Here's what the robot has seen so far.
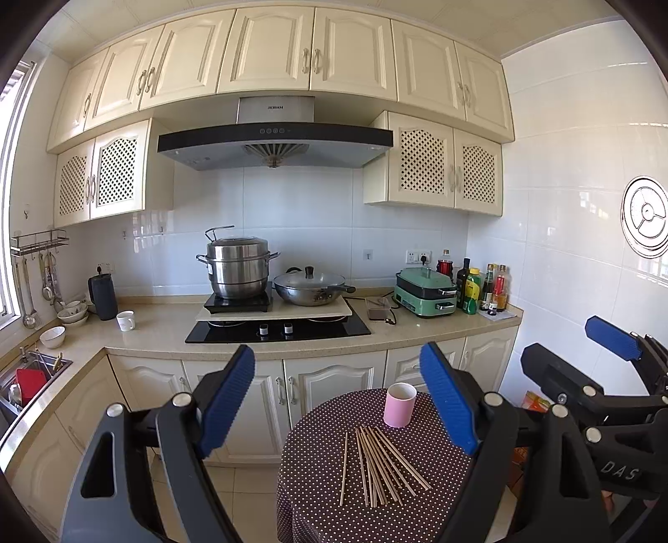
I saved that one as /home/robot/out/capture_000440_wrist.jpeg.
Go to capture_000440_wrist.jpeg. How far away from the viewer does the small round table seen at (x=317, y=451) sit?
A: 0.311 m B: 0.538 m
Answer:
B
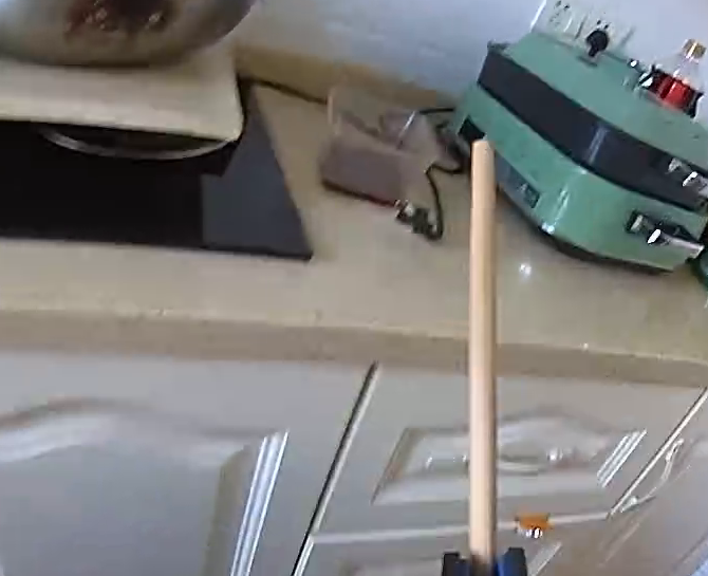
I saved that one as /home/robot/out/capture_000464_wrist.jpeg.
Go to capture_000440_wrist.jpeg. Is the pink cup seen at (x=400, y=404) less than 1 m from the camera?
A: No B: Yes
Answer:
B
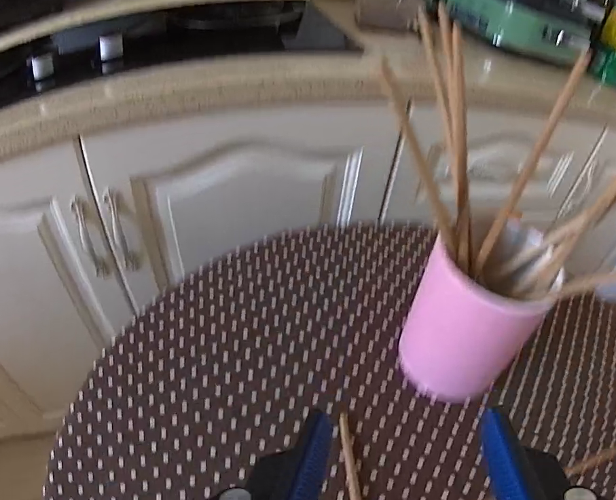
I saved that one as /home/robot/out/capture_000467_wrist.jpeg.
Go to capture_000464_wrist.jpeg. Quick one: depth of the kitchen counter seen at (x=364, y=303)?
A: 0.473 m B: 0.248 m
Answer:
A
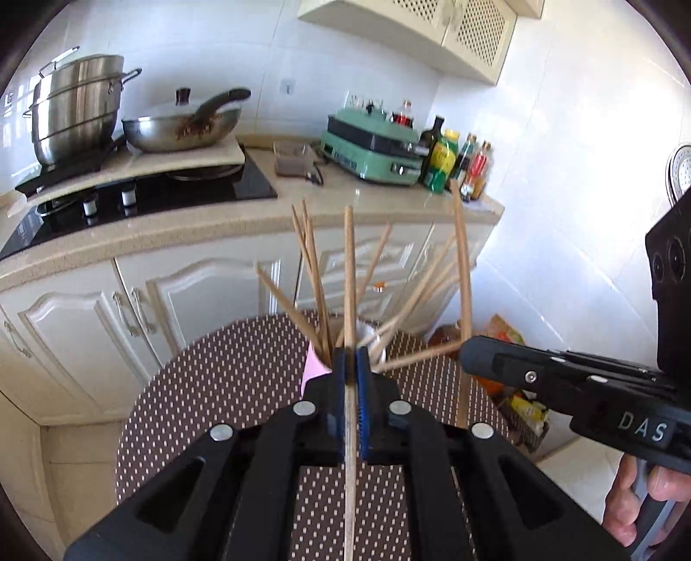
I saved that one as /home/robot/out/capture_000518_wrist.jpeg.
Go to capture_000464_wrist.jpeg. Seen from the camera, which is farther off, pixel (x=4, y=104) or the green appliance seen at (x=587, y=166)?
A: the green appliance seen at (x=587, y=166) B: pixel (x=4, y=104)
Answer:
A
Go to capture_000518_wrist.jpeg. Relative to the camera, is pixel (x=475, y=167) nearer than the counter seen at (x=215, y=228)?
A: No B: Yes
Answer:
A
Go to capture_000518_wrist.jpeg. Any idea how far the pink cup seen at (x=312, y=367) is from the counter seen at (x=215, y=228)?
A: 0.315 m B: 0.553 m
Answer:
A
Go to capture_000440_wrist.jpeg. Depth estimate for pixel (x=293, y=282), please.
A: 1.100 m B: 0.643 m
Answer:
A
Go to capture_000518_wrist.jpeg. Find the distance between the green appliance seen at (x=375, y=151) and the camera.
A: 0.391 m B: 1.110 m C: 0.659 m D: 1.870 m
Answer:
C
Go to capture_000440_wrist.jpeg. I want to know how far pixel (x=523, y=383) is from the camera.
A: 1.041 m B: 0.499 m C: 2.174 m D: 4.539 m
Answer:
A
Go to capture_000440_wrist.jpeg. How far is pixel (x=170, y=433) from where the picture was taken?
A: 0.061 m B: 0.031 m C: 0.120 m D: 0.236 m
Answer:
A
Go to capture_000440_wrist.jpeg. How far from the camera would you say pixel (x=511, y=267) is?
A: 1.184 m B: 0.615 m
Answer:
A
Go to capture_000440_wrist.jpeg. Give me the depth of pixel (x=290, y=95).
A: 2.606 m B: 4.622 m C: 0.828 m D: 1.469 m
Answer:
C
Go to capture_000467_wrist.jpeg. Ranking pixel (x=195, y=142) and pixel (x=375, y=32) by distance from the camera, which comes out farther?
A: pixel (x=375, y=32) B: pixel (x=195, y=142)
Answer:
A
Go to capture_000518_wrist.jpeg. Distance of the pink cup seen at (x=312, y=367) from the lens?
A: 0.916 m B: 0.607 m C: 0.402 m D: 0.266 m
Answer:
D
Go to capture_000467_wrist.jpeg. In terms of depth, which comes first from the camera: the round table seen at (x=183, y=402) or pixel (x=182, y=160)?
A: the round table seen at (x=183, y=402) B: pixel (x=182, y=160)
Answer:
A
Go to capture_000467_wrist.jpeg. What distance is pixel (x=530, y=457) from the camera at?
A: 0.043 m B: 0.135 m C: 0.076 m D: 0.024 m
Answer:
C
